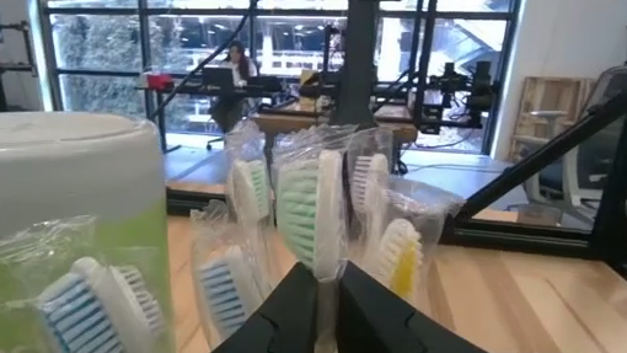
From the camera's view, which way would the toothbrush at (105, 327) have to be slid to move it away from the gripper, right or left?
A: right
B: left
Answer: B
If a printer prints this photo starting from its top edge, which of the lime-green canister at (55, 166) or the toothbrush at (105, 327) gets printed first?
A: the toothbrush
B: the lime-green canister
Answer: B
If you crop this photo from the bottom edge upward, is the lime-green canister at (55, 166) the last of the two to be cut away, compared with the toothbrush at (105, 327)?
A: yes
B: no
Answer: A
